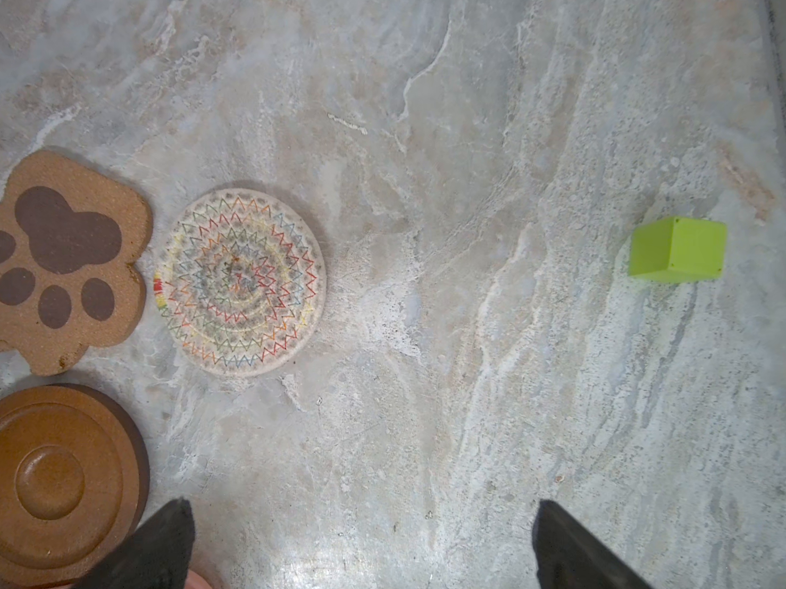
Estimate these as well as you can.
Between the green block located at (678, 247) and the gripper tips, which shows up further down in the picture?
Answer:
the gripper tips
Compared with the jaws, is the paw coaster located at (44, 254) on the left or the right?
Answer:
left
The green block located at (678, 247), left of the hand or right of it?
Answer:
right
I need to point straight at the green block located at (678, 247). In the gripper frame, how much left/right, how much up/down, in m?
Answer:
right: 0.181 meters; up: 0.028 meters
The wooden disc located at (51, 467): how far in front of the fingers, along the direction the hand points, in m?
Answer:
0.094 meters
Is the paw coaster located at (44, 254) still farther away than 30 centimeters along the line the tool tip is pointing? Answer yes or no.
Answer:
no
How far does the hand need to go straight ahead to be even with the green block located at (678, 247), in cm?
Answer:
13.5 centimeters
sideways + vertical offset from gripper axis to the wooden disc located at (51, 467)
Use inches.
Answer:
left: 7.5 inches; down: 3.6 inches
